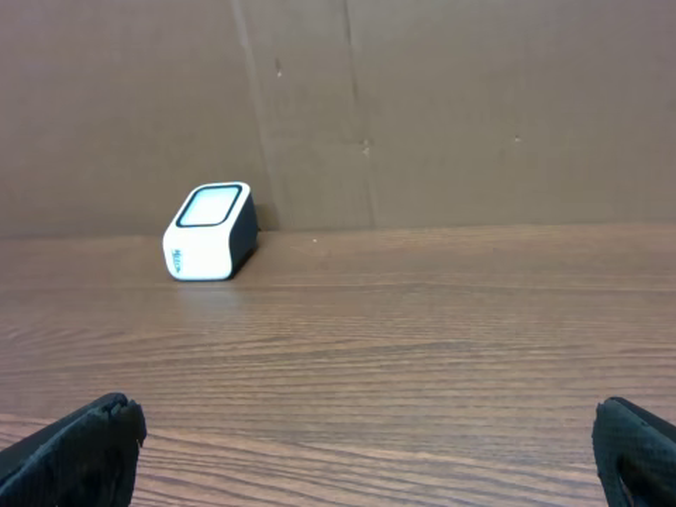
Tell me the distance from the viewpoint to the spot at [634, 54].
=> About 47.0 cm.
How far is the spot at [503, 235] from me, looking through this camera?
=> About 57.0 cm.
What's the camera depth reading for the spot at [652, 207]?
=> About 53.3 cm.
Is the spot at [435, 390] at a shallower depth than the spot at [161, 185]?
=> Yes.
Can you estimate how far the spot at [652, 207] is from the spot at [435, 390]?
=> About 40.0 cm.
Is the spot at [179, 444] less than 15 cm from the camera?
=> No.
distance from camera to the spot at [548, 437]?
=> About 29.1 cm.
